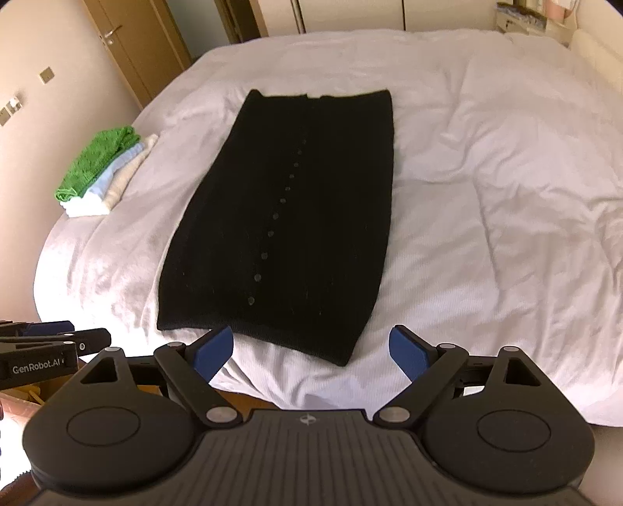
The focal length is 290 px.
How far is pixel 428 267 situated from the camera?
0.42 metres

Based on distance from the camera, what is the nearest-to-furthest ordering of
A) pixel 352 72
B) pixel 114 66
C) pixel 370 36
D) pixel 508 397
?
pixel 508 397 → pixel 352 72 → pixel 370 36 → pixel 114 66

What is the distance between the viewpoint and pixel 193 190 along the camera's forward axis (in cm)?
62.6

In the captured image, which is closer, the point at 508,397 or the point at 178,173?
the point at 508,397

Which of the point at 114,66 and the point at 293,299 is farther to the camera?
the point at 114,66

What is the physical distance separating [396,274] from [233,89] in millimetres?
792

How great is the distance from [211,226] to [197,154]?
1.017ft

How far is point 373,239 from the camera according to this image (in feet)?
1.49

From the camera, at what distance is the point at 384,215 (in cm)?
47.8

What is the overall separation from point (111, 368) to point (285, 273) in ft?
1.23

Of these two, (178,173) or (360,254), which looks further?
(178,173)

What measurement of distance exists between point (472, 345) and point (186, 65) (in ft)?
10.46

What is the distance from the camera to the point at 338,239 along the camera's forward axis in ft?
1.53

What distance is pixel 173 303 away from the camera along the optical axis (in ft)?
1.50

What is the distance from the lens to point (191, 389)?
2.62 inches

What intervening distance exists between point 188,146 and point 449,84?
79.9cm

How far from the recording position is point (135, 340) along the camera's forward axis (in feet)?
1.52

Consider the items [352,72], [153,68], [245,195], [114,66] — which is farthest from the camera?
[153,68]

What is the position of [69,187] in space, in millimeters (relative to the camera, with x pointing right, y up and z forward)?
(-688, 222, 583)

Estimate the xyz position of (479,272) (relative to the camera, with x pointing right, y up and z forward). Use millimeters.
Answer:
(266, -11, 407)

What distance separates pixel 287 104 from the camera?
74.3cm

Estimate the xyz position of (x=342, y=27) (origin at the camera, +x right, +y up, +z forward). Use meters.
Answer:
(0.249, 1.978, 1.782)

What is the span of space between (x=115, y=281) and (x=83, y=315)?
0.429ft
